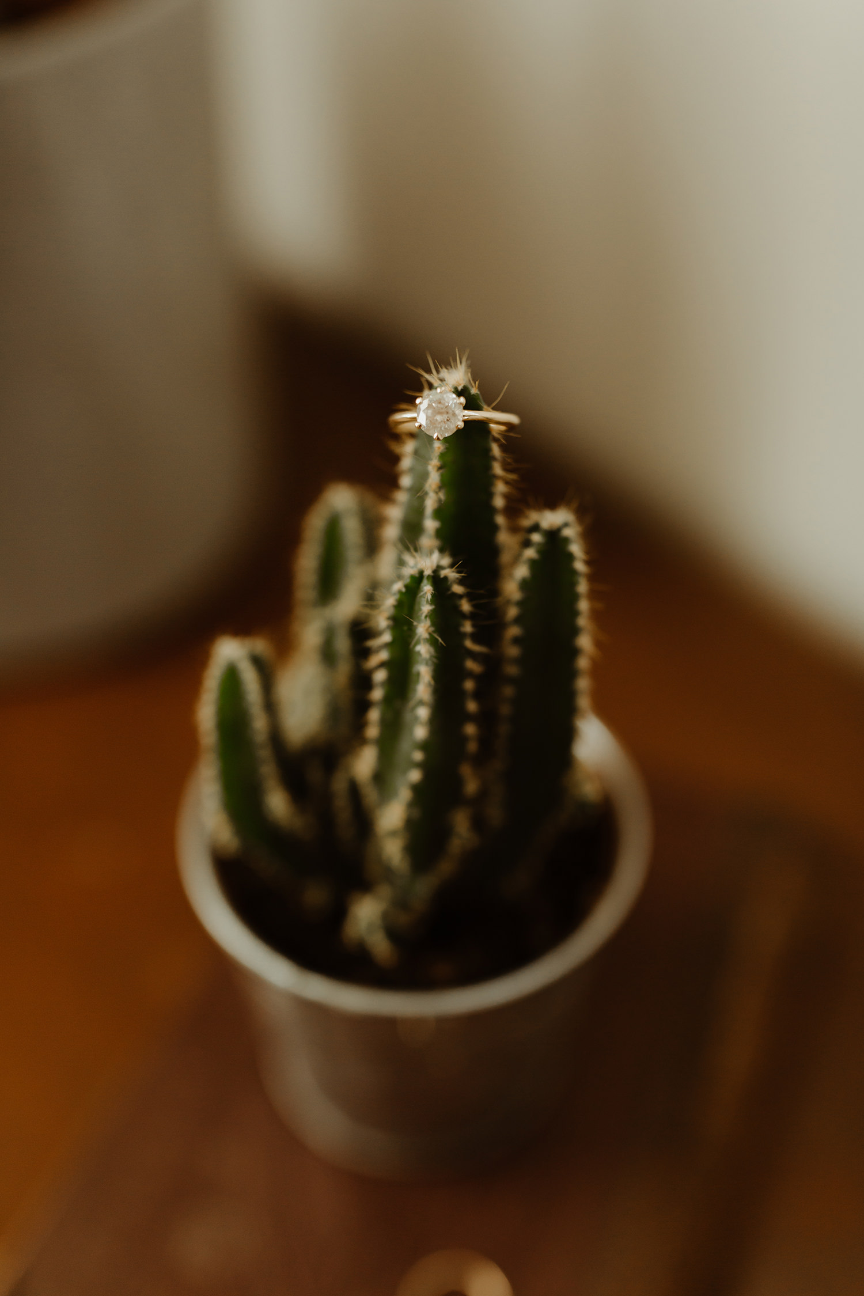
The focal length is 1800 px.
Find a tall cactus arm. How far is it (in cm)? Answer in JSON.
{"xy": [417, 748], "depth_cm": 28.2}
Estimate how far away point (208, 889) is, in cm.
31.9
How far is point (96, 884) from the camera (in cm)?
43.6
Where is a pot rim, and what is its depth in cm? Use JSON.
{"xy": [454, 996], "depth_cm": 30.2}
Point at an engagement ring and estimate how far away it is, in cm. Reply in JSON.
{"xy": [447, 415], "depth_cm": 25.4}
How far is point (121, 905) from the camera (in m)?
0.43
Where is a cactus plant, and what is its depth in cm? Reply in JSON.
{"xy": [411, 707], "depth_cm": 28.1}
